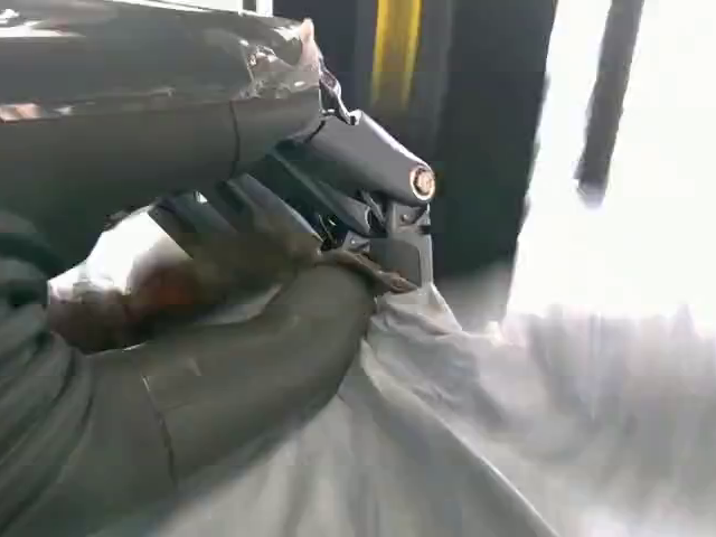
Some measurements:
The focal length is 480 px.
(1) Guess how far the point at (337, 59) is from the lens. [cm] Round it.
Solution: Maybe 27 cm.
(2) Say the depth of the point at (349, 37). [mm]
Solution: Looks like 268 mm.
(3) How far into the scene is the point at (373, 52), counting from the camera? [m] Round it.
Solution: Somewhere near 0.27 m.
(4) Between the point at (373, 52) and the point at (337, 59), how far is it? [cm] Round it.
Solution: Close to 2 cm.
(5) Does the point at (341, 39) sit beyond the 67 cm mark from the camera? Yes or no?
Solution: No.
